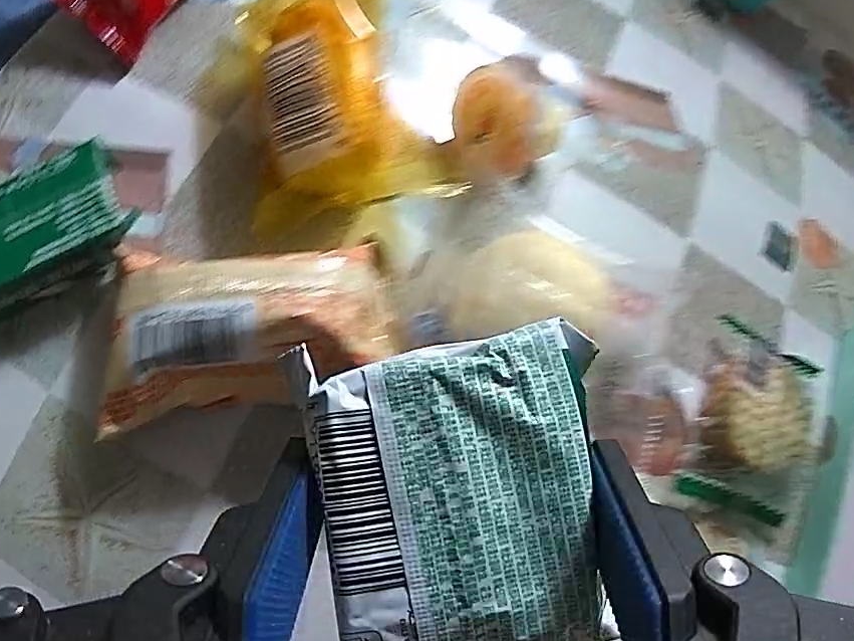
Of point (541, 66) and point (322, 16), point (541, 66) is lower.
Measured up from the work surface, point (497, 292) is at 0.03 m.
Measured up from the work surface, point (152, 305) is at 0.04 m.
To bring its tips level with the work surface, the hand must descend 0.07 m.
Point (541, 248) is 0.03 m above the work surface.
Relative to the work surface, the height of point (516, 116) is 0.04 m.
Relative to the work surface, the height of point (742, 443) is 0.02 m.
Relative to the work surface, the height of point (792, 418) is 0.02 m.
